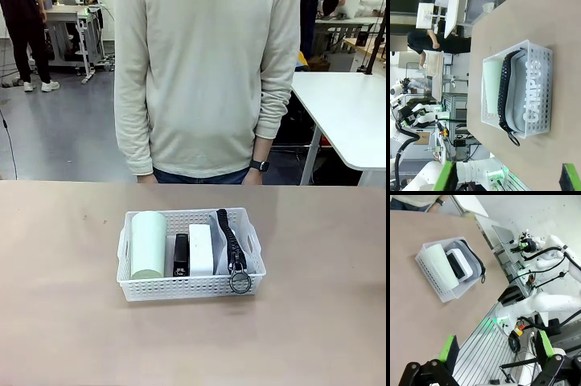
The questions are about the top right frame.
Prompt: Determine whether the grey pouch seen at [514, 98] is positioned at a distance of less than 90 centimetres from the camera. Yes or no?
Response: yes

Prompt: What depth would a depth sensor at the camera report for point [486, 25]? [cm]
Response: 87.2 centimetres

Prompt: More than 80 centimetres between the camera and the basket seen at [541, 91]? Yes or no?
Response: no

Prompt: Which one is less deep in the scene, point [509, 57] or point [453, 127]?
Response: point [509, 57]

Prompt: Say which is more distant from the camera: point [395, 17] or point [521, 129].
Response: point [395, 17]

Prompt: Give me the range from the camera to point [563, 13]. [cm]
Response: 39.6 centimetres

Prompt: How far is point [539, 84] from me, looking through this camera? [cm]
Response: 41.2 centimetres

